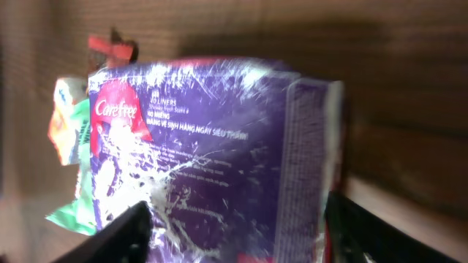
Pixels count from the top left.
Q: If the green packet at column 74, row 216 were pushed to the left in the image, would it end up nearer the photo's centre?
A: no
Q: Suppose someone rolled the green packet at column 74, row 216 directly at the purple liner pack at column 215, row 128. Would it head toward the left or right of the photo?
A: right
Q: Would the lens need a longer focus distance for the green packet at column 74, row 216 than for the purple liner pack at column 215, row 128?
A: yes
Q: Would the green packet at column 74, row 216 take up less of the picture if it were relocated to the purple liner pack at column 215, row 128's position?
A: no
